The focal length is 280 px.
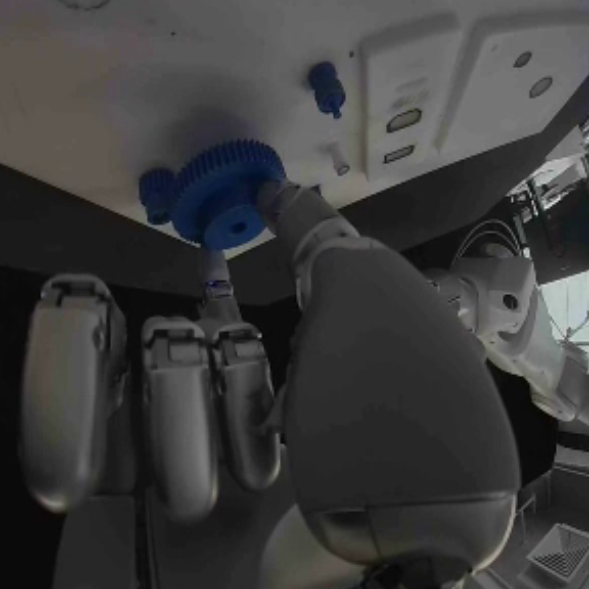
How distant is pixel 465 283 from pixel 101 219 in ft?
1.081

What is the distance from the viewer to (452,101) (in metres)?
0.147

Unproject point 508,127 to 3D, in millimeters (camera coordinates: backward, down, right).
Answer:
(-188, -120, 196)

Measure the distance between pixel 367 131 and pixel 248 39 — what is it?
9.3 centimetres

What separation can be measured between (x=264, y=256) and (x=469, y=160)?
0.841 ft

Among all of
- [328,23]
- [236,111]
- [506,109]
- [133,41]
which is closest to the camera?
[133,41]

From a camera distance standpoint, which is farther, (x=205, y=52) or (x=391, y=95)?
(x=391, y=95)

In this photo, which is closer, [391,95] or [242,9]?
[242,9]

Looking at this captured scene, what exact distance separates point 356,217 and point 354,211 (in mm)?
23

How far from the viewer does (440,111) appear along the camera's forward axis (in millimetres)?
155

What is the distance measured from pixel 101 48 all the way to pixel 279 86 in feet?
0.258

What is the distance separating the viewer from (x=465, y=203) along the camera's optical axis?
0.403 m

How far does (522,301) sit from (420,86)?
20.4 centimetres

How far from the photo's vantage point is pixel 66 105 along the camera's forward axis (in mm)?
75

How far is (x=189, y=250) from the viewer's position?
0.826ft

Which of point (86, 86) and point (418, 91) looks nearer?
point (86, 86)

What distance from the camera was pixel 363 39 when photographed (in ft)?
0.333

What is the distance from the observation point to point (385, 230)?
40.3 cm

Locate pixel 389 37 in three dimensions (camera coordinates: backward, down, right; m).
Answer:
(-0.099, -0.093, 0.044)

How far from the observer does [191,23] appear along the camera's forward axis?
2.91 inches

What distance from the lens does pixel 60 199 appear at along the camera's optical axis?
119mm

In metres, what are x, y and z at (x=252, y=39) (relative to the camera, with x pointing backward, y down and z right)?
(-0.089, -0.080, -0.016)

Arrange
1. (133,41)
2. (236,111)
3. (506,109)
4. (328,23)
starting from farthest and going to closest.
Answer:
(506,109)
(236,111)
(328,23)
(133,41)
